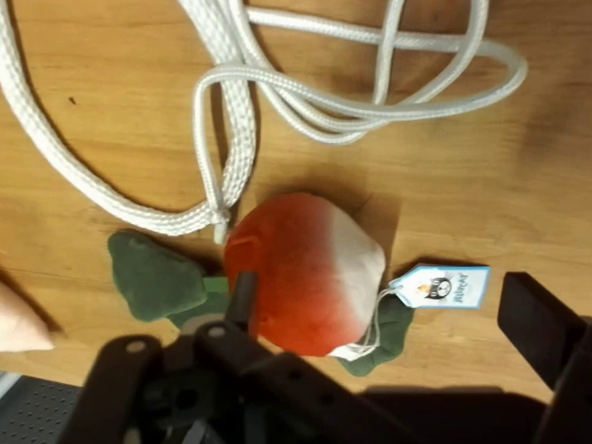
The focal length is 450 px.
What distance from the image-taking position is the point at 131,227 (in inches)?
12.12

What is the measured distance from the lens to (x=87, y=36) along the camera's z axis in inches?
9.26

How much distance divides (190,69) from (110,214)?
126mm

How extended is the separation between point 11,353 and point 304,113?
0.410 m

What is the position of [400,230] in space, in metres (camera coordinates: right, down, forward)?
(0.059, 0.005, 0.254)

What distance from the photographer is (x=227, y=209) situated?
10.17 inches

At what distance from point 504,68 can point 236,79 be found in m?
0.120

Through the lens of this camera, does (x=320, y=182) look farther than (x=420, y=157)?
Yes

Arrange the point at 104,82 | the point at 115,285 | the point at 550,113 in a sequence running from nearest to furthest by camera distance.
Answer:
the point at 550,113
the point at 104,82
the point at 115,285

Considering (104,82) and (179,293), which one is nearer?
(104,82)

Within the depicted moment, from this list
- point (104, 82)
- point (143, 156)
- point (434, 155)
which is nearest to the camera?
point (434, 155)

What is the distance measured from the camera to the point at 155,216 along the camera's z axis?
28.2cm

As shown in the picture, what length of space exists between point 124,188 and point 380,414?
249 mm

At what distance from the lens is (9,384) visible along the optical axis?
41.10 inches

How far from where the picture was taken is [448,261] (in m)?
0.258

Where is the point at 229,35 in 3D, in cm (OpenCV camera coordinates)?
(-3.1, -8.5, 20.7)

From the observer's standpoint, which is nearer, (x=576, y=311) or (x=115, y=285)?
(x=576, y=311)

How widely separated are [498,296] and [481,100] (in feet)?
0.436

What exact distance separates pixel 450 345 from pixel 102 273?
0.256 metres

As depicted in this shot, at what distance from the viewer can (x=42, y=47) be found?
245 millimetres

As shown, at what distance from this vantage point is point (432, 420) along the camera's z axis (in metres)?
0.087

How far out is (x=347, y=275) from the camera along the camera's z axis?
0.207 meters

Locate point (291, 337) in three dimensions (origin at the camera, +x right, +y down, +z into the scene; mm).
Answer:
(-2, 53, 206)
